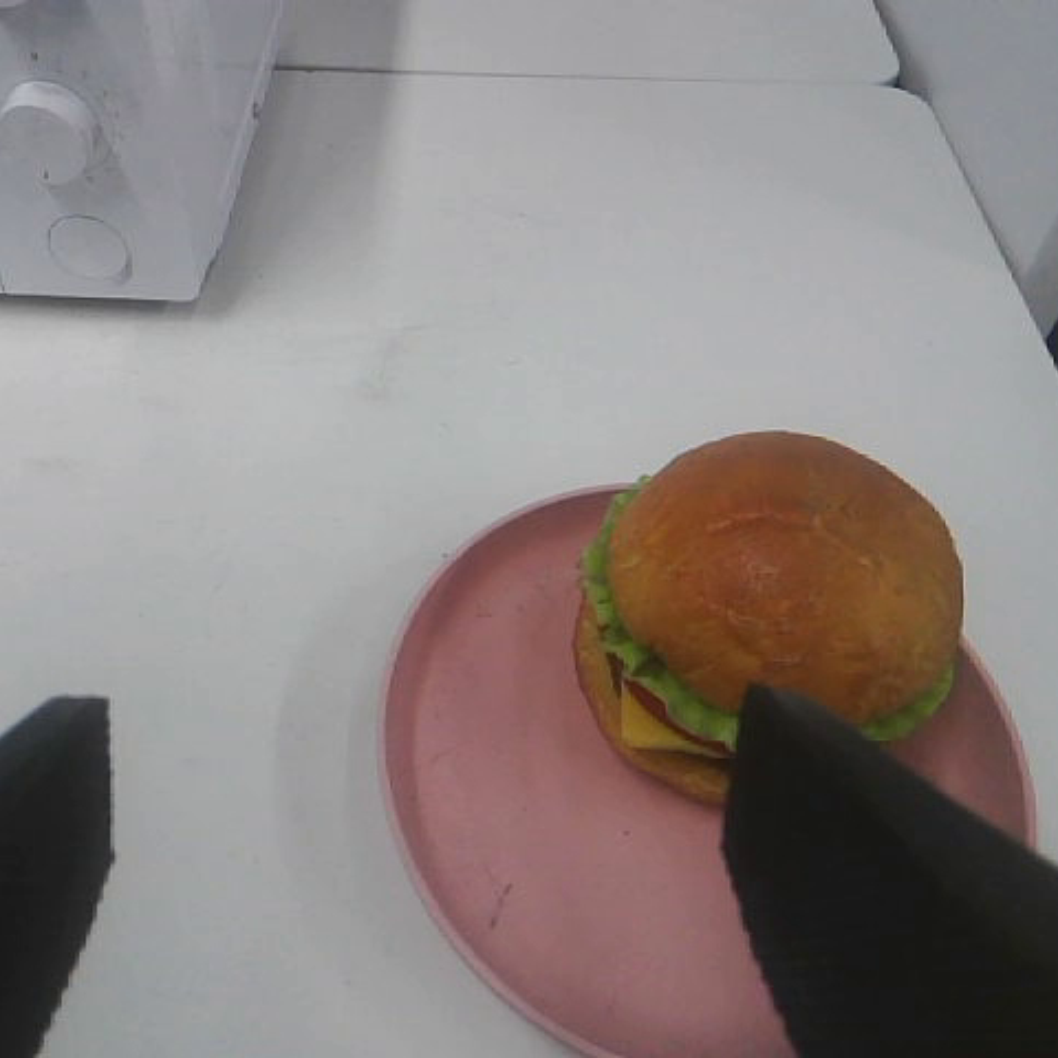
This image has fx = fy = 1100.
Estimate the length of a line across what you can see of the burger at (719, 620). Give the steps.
Physical size ≈ 12.3 cm
Edge pixels: (577, 672), (948, 537)
Apparent size = sqrt((948 - 577)^2 + (672 - 537)^2) = 395 px
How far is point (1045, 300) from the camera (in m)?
0.569
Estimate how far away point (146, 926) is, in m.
0.347
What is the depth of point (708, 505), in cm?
33.1
